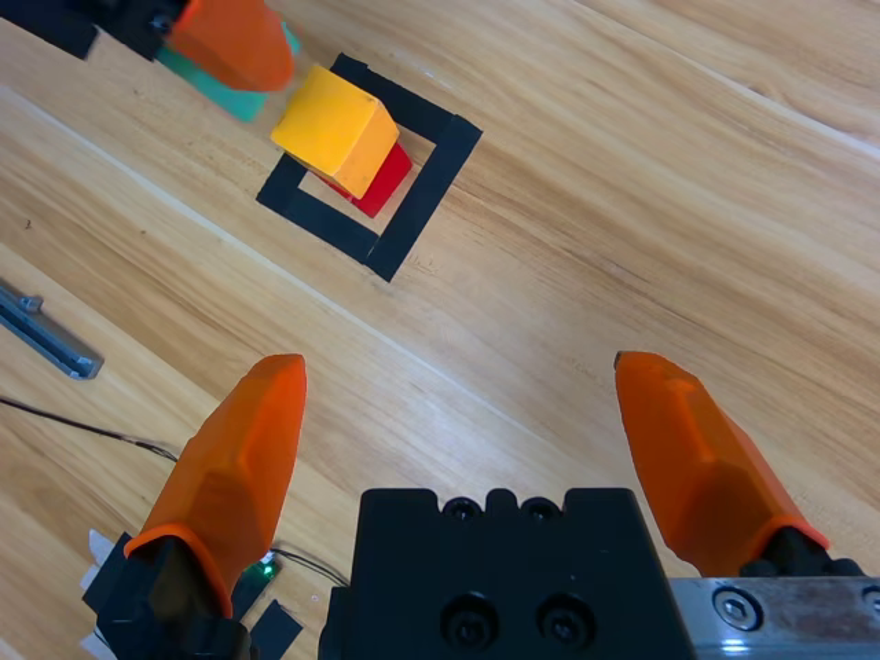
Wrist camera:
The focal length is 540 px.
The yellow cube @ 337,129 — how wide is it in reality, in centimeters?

5.0 centimeters

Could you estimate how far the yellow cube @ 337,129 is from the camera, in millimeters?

239 millimeters

